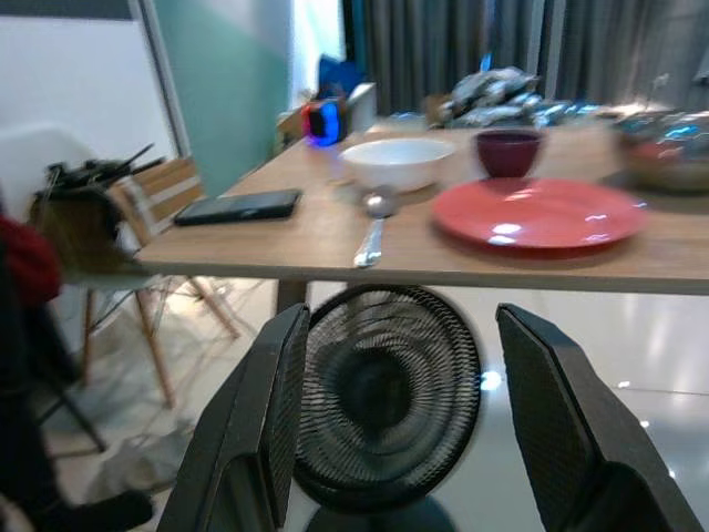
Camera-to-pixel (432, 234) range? Looks like 46.7 cm.
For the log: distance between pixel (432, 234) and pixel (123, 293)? Close to 88.1 cm.
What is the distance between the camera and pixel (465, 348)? About 59.6 cm.
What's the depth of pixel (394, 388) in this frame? Looks like 57.1 cm.
